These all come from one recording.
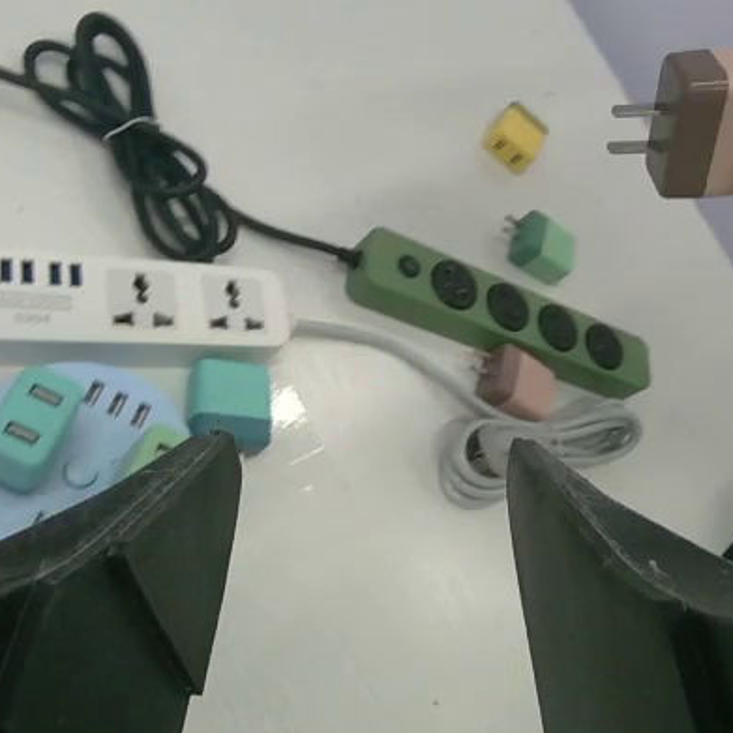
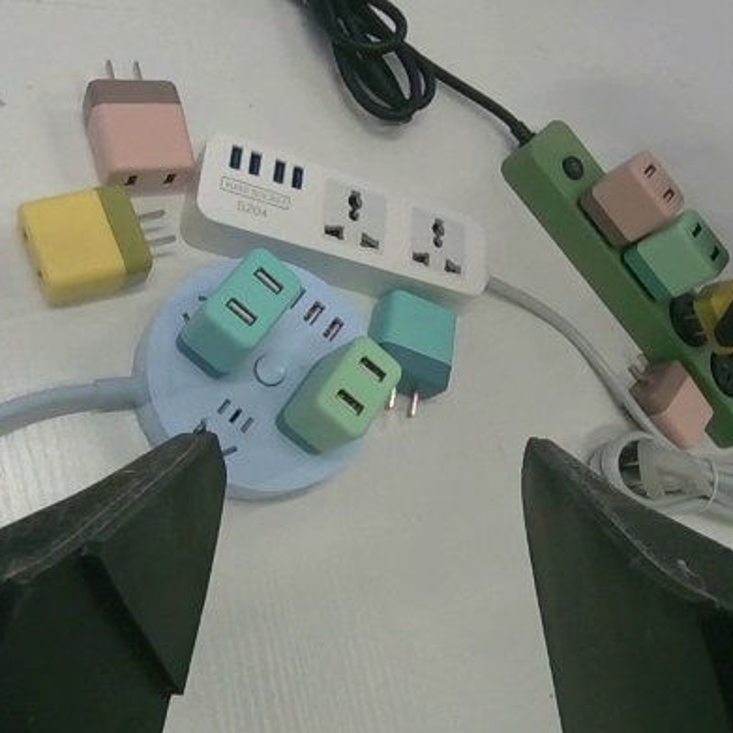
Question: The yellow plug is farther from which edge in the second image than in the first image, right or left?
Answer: right

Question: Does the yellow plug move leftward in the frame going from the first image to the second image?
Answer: yes

